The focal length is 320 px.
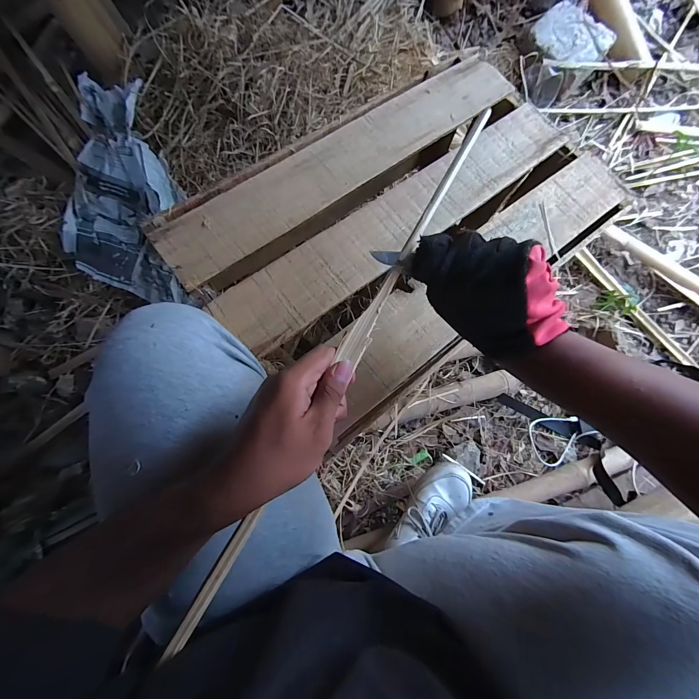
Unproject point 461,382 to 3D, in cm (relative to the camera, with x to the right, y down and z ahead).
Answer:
(25.7, 7.6, 74.3)

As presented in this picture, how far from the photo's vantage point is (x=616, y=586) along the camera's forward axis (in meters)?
0.299

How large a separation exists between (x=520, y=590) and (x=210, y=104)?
1.121 m

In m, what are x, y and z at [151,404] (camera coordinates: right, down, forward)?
(-0.160, 0.044, 0.261)

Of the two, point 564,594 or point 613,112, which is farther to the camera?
point 613,112

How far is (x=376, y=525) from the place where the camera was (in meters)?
0.715

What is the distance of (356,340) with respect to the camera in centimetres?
27.6

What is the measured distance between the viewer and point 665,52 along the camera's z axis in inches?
38.61

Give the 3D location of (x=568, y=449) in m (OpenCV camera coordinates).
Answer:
(0.495, 0.228, 0.733)

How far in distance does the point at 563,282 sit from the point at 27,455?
4.518 ft

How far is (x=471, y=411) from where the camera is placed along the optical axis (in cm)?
75.3

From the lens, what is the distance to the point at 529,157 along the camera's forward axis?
48.0cm

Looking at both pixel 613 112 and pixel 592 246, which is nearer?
pixel 592 246

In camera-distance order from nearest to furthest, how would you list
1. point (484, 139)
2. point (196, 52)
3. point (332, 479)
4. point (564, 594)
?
point (564, 594), point (484, 139), point (332, 479), point (196, 52)

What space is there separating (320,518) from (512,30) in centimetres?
143.7

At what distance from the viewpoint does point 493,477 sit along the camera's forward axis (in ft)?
2.383

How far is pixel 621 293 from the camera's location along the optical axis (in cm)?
77.7

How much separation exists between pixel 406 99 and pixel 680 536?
634 millimetres

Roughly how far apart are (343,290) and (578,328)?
68.7cm

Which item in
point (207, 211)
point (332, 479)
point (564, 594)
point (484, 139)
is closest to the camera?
point (564, 594)

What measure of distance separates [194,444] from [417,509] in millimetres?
478

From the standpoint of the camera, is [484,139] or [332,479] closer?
[484,139]

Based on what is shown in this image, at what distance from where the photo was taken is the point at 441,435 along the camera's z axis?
75.0 centimetres
